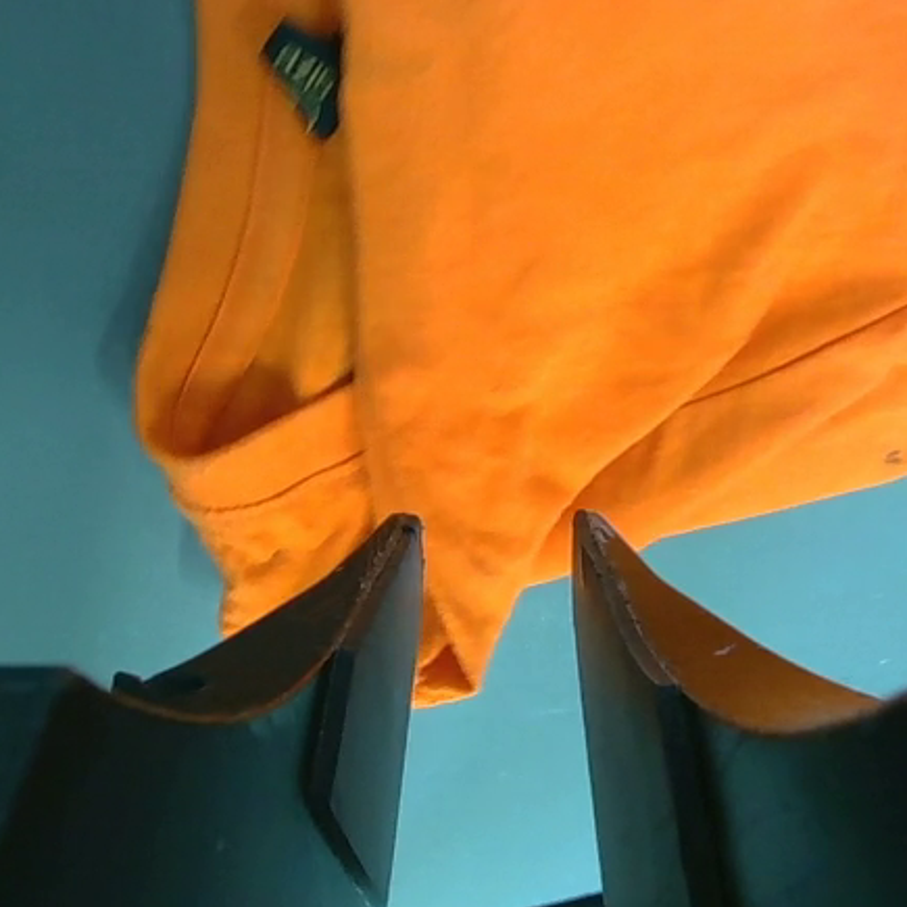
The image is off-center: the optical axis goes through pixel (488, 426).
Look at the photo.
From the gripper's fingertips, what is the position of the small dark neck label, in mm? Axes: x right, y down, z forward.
-32, -77, -16
